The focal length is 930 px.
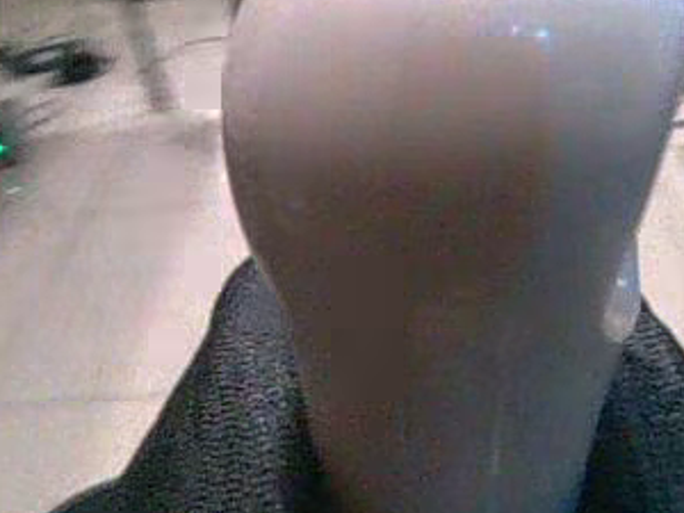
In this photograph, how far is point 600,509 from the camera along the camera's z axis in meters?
0.065

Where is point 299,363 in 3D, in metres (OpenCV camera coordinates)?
(-0.003, 0.007, 0.060)

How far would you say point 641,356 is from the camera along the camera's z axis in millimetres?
68

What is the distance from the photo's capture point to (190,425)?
2.51 inches

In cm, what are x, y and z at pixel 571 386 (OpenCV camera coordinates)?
(1.4, 0.8, 5.6)

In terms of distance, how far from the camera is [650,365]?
0.067 m

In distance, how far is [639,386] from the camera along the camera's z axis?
0.066 metres

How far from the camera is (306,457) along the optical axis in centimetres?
6.2

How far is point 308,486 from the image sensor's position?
2.41 inches

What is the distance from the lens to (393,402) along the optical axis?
0.056 m

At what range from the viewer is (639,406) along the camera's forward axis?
2.53 inches

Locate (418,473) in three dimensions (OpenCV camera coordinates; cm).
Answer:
(0.5, 1.3, 5.8)
